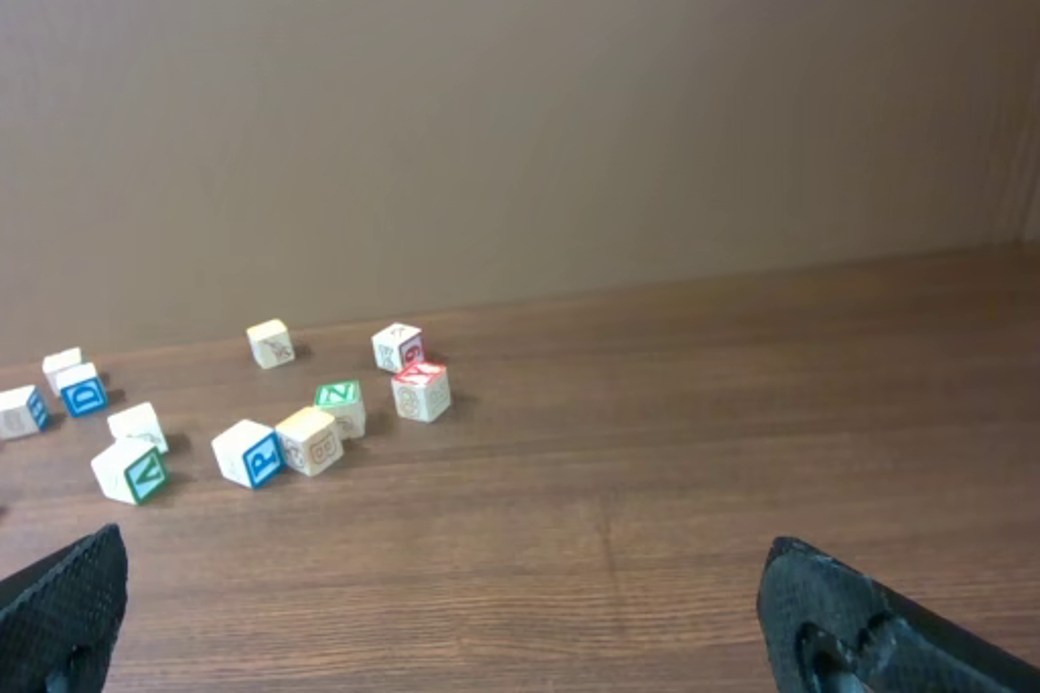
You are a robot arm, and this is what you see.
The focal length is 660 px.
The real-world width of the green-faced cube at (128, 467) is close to 44 mm.
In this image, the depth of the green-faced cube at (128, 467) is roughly 419 mm.
